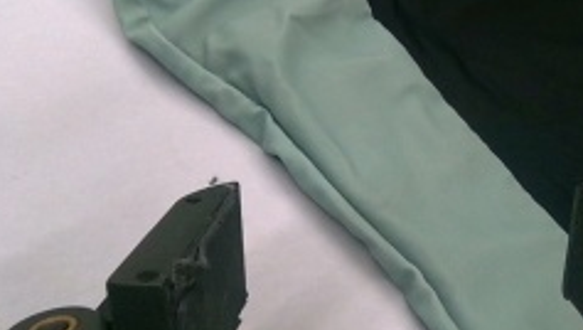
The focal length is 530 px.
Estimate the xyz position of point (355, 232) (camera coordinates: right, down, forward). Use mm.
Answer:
(19, 20, 153)

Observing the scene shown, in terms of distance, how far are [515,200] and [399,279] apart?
0.175ft

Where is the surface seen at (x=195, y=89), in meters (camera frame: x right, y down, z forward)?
(-0.029, -0.023, 0.174)

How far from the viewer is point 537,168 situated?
0.596ft

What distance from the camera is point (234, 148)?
6.63 inches

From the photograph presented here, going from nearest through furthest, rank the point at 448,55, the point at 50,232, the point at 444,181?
the point at 50,232 < the point at 444,181 < the point at 448,55

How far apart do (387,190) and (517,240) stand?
0.149ft

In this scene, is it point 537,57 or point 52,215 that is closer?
point 52,215

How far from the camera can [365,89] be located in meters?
0.176

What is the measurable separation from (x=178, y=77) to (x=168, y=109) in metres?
0.011

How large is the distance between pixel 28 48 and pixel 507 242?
0.160 metres

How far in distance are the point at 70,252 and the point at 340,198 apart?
7.4cm

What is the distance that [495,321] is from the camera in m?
0.144

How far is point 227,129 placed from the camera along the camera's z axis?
172mm

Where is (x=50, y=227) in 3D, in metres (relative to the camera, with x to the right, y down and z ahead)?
(-0.063, 0.017, 0.146)

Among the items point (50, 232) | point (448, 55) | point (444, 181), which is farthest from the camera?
point (448, 55)

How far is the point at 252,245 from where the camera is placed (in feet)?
0.497

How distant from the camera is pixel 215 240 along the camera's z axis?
0.085 metres

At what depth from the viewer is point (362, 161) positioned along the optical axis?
162 millimetres

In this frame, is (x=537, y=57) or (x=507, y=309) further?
(x=537, y=57)

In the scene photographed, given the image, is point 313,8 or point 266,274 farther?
point 313,8

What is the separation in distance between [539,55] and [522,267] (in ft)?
0.327

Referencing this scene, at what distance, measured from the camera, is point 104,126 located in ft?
0.541
